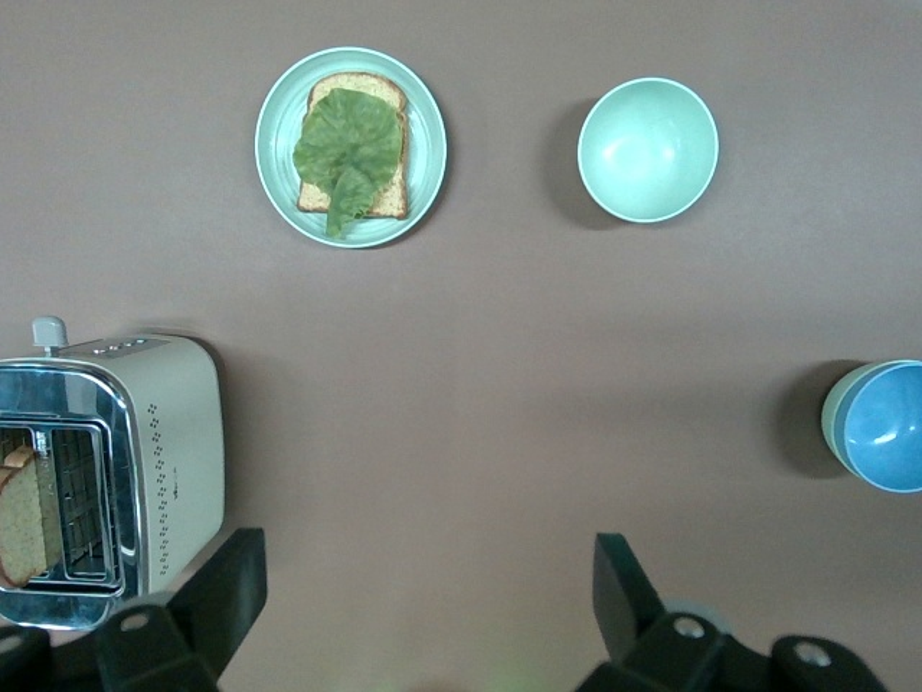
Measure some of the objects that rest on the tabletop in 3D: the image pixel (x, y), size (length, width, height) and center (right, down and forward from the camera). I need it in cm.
1. mint green bowl: [649, 149]; [13.2, 13.1, 4.7]; [18.5, -19.6, 56.8] cm
2. mint green plate: [281, 113]; [20.0, 19.8, 2.0]; [-11.6, -20.6, 59.3] cm

